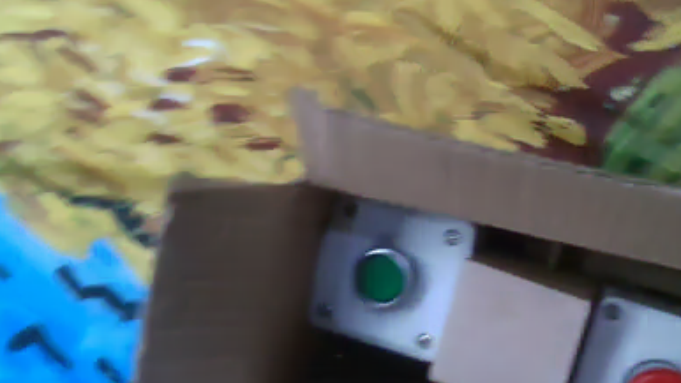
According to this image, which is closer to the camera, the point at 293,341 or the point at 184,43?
the point at 293,341

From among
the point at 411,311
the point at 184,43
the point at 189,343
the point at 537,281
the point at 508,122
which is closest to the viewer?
the point at 189,343

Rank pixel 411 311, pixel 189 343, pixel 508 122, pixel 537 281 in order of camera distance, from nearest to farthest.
pixel 189 343, pixel 537 281, pixel 411 311, pixel 508 122

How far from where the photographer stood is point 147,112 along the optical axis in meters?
0.492

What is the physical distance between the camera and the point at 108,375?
503mm

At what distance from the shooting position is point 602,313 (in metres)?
0.354

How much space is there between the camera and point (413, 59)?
1.477 feet

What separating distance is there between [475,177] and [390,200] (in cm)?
4.7

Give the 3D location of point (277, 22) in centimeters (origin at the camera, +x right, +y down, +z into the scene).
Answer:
(-3.6, -9.8, 47.1)

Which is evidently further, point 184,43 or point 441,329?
point 184,43

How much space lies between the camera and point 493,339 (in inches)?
13.58

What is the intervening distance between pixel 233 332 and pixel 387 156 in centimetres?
10.1

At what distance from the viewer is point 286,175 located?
471 mm

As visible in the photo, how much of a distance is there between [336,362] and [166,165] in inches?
6.26

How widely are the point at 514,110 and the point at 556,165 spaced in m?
0.187

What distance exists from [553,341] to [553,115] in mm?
145

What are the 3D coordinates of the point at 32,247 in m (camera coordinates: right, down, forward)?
(-0.189, 0.035, 0.514)

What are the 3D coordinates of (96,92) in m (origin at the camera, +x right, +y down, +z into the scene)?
(-0.146, -0.059, 0.500)

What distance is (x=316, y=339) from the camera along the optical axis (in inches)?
16.15

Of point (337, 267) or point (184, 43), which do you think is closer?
point (337, 267)

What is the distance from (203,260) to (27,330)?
260 mm

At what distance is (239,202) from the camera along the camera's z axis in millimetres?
311

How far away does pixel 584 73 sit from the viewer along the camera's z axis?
1.399 ft
